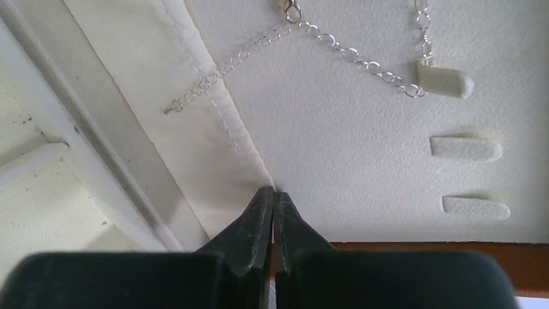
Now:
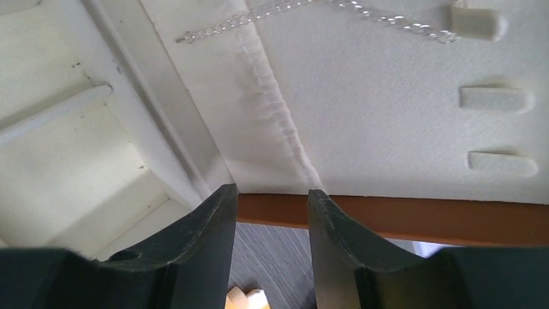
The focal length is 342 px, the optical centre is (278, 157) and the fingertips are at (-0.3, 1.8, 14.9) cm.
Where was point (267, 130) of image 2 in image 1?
[240, 181]
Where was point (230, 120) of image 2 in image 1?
[200, 172]
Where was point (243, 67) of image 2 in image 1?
[212, 120]
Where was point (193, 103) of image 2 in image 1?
[158, 155]
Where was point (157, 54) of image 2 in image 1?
[117, 108]
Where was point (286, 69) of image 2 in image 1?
[256, 121]
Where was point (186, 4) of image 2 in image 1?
[149, 59]
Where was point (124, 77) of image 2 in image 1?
[82, 136]
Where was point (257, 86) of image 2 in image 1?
[227, 138]
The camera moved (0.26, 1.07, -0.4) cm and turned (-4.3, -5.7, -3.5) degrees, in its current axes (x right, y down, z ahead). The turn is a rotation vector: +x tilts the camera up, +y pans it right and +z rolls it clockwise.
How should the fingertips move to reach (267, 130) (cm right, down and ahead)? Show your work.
In image 1: (240, 181)
Lens distortion: small
Corrected for the turn = (240, 181) rotated by (4.3, 5.7, 3.5) degrees = (274, 154)
Disparity in y = 154 - 130 = 24 px
Pixels from centre = 154 - 157 = -3 px
Depth = (focal length * move down - pixels from centre * move ahead) / disparity = (342 * 1.07 - (-3) * (-0.4)) / 24 = (365.94 - 1.2) / 24 = 364.74 / 24 = 15.2 cm
Right of the camera = (x - centre x) * depth / focal length = (267 - 278) * 15.2 / 342 = -0.5 cm
Down from the camera = (y - centre y) * depth / focal length = (130 - 157) * 15.2 / 342 = -1.2 cm
From the fingertips = (right, down, depth) - fingertips = (-0.5, -1.2, 15.2) - (-0.3, 1.8, 14.9) = (-0.2, -3.0, 0.3) cm
Is that point where the fingertips would close? no
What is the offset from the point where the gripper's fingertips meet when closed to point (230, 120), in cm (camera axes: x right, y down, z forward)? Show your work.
In image 1: (200, 172)
Lens distortion: small
Corrected for the turn = (200, 172) rotated by (4.3, 5.7, 3.5) degrees = (235, 143)
Disparity in y = 143 - 120 = 23 px
Pixels from centre = 143 - 157 = -14 px
Depth = (focal length * move down - pixels from centre * move ahead) / disparity = (342 * 1.07 - (-14) * (-0.4)) / 23 = (365.94 - 5.6) / 23 = 360.34 / 23 = 15.7 cm
Right of the camera = (x - centre x) * depth / focal length = (230 - 278) * 15.7 / 342 = -2.2 cm
Down from the camera = (y - centre y) * depth / focal length = (120 - 157) * 15.7 / 342 = -1.7 cm
From the fingertips = (right, down, depth) - fingertips = (-2.2, -1.7, 15.7) - (-0.3, 1.8, 14.9) = (-1.9, -3.5, 0.8) cm
Is that point where the fingertips would close? no
